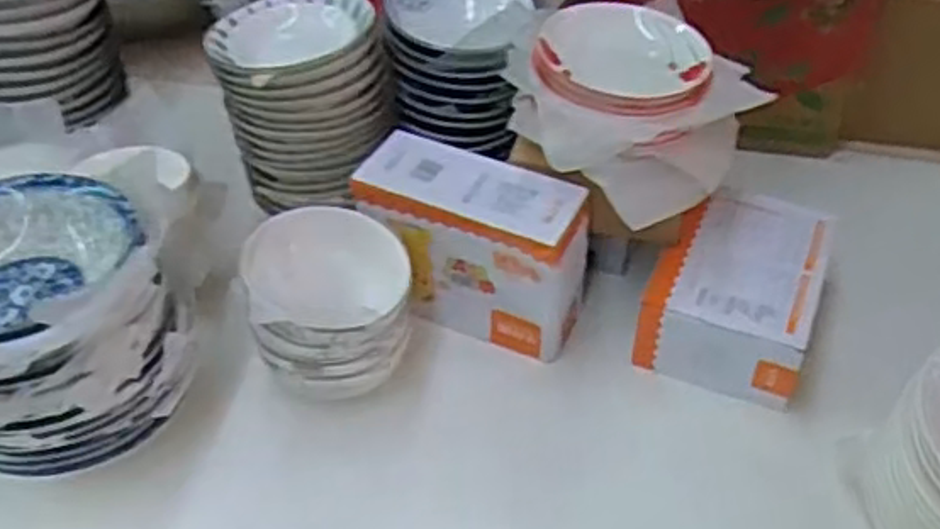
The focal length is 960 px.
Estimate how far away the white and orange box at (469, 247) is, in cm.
101.7
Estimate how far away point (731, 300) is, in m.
1.01
